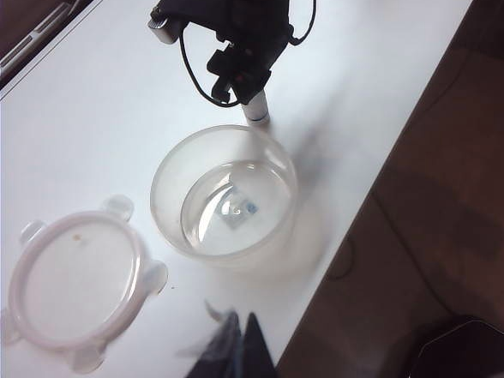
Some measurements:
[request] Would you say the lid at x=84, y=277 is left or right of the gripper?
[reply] With respect to the fingers, the lid at x=84, y=277 is located on the left.
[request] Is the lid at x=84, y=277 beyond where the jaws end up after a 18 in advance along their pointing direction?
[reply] Nope.
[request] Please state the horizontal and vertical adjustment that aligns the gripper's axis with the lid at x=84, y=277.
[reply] The sideways and vertical offset from the gripper's axis to the lid at x=84, y=277 is 8.8 in to the left and 9.8 in down.
